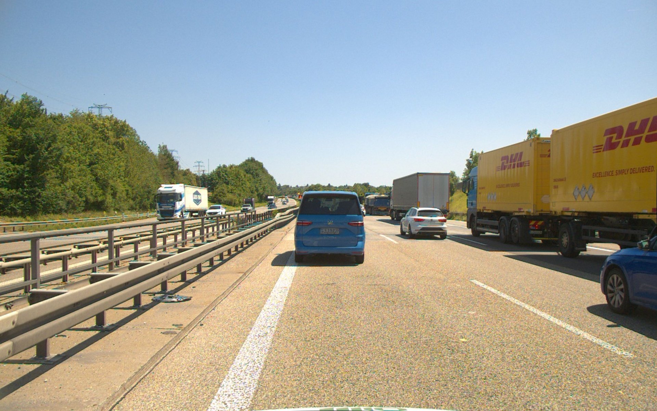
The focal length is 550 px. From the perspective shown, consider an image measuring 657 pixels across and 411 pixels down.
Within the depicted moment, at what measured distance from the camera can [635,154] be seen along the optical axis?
45.2 feet

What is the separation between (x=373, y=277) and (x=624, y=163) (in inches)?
293

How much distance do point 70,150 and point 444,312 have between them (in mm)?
62358

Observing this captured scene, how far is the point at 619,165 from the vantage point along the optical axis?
14.5 metres

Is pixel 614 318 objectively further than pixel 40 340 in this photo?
Yes

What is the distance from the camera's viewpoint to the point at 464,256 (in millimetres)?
17083

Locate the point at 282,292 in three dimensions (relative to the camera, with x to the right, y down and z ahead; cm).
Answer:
(-91, 152, 976)

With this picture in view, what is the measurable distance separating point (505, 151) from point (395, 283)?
1466 centimetres

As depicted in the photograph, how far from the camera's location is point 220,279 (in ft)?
35.1

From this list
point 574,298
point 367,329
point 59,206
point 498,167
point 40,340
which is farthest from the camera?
point 59,206

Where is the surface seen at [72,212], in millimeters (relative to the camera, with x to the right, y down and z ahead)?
(-30363, 1134, 64106)

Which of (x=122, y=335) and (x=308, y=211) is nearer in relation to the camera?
(x=122, y=335)

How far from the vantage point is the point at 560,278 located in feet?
40.1

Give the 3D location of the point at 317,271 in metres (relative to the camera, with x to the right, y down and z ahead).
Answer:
(-0.38, 1.54, 13.02)

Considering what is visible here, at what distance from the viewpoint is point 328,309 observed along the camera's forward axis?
8232 millimetres

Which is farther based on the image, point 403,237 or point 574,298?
point 403,237

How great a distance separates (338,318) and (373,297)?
186 centimetres

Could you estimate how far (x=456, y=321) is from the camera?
7412 millimetres

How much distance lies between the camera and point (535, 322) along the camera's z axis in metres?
7.35

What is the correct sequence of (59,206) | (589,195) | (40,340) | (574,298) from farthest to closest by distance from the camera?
1. (59,206)
2. (589,195)
3. (574,298)
4. (40,340)

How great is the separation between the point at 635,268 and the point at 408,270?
6.04 meters

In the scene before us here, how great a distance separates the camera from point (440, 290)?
10.0m

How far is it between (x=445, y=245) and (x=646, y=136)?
9239mm
